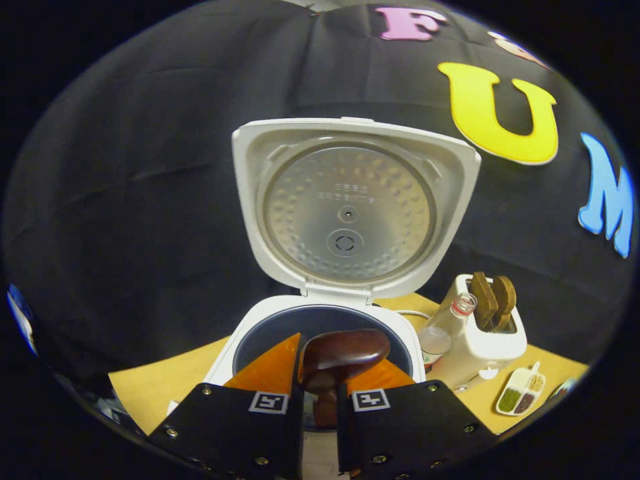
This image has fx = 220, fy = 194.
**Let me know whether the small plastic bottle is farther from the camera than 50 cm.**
Nope.

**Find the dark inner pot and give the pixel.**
(x=322, y=323)

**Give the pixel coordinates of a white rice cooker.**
(x=289, y=321)

